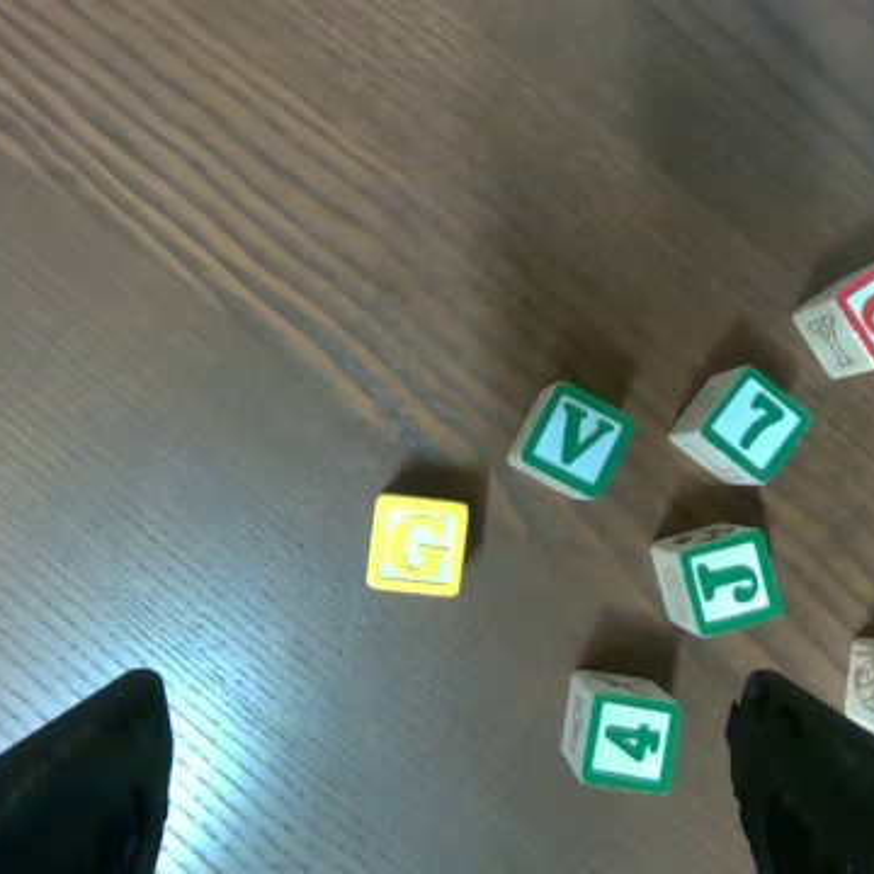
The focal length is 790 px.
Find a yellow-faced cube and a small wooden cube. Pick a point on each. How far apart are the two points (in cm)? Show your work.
Yellow-faced cube: at (421, 523), depth ≈ 25.4 cm
Small wooden cube: at (625, 714), depth ≈ 25.5 cm
Difference across the image ≈ 9.1 cm
Depth difference = 25.5 - 25.4 = 0.1 cm
Straight-line distance = √(difference across the image² + depth difference²) = √(9.1² + 0.1²) = 9.1 cm
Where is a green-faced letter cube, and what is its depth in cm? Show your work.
Pixel: (744, 423)
Edges: (698, 393), (786, 462)
Size in pixels = √((786 - 698)² + (462 - 393)²) = 112 px
True size ≈ 3.8 cm
Distance = focal length · true size / size in pixels = 790 · 3.8 / 112 = 26.8 cm
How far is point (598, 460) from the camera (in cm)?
25.9
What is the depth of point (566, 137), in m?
0.296
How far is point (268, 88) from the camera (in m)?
0.290
